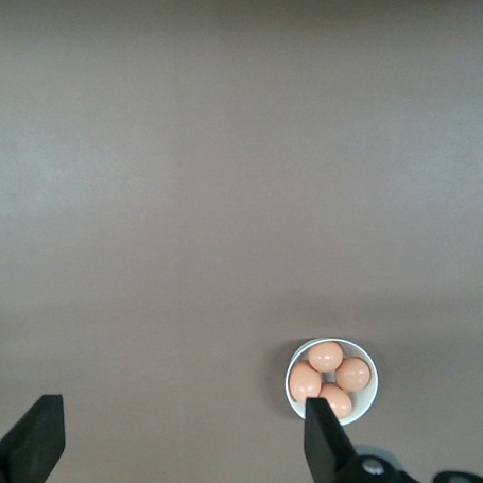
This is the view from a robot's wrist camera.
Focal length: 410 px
- hand lateral shift for the orange-brown egg seen at (338,398) (cm; positive means right): 16.7
- the white bowl seen at (362,398) sideways correction (cm; count right as positive): 20.4
- the orange-brown egg seen at (338,398) range from camera (cm): 50.9
